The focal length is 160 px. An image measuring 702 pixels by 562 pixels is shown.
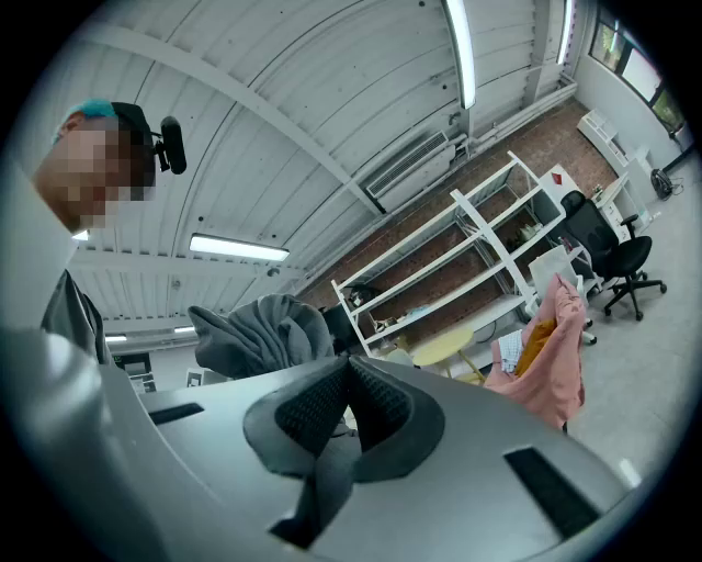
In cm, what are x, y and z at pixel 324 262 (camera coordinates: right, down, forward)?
(-54.2, -28.8, 321.4)

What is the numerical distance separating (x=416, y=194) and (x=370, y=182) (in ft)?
2.654

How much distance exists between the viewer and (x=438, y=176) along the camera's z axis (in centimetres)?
220.1

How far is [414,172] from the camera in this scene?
1.972m

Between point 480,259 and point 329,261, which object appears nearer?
point 480,259

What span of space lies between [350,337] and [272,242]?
1.990 metres

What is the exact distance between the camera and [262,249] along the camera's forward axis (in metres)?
1.874

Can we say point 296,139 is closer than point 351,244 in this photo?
Yes

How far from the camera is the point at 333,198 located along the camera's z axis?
1.911m

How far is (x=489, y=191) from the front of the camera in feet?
5.978

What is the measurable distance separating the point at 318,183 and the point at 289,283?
258.5cm

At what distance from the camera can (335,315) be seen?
282.9 cm

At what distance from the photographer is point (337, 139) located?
4.766 ft

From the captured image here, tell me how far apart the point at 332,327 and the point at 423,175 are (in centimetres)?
285.6

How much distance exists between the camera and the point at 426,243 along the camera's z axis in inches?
95.91

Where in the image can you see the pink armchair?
(554, 351)

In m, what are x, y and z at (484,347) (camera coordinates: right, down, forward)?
(1.748, 0.923, 1.745)

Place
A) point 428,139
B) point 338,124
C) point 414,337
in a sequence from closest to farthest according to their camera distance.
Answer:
1. point 338,124
2. point 428,139
3. point 414,337
